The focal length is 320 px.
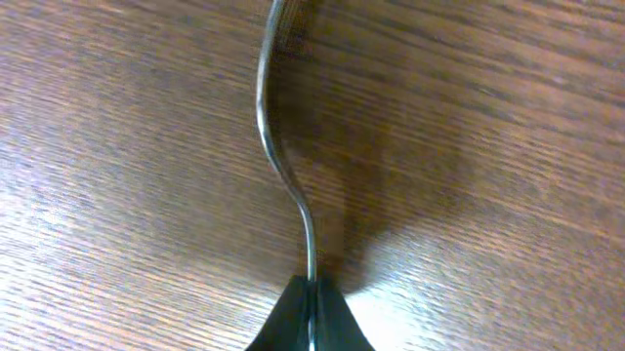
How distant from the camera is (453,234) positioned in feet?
0.318

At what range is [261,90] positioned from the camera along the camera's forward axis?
8.9 centimetres

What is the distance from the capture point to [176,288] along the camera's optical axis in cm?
10.3

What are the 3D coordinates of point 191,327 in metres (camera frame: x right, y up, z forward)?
(-0.039, -0.051, 0.105)

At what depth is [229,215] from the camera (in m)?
0.099

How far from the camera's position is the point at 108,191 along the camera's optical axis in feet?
0.326

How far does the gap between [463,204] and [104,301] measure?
120 millimetres

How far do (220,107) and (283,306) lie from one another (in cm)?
5.9

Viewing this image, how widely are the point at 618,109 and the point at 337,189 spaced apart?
0.083 meters

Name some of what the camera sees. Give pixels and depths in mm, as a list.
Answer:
- metal utensil (269, 127): 91 mm

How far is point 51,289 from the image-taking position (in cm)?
10.5

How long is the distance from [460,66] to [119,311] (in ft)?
0.435

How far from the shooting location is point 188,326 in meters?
0.105

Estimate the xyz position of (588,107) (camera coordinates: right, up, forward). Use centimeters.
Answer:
(8.0, 1.9, 9.0)

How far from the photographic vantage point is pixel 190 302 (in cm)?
10.4
